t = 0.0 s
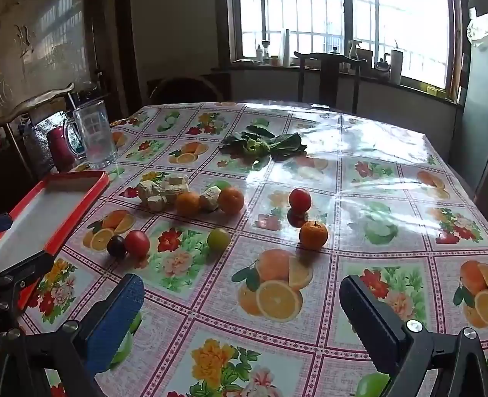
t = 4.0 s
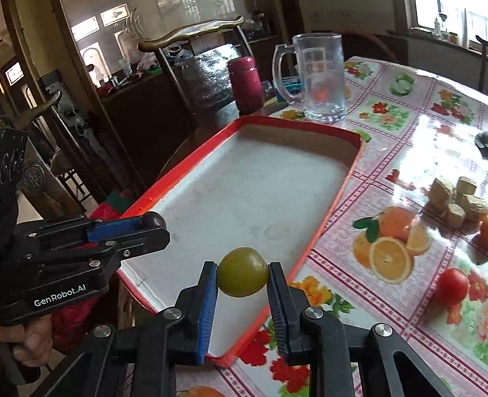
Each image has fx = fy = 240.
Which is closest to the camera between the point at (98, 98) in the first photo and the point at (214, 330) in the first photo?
the point at (214, 330) in the first photo
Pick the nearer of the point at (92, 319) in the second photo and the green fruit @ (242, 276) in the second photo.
the green fruit @ (242, 276) in the second photo
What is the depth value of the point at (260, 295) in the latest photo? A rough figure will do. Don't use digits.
nineteen centimetres
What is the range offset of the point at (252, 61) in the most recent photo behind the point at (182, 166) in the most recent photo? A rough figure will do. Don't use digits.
sixteen centimetres
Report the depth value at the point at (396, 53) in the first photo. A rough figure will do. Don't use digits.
one hundred twelve centimetres
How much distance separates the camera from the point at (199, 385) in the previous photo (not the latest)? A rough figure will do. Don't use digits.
fifteen centimetres
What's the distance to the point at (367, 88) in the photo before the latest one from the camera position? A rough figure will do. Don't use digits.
one hundred twenty-eight centimetres
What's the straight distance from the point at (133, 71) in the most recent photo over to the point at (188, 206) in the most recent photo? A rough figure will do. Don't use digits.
one hundred twenty-eight centimetres
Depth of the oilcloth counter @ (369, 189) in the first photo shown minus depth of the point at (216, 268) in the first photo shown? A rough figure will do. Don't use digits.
ten centimetres
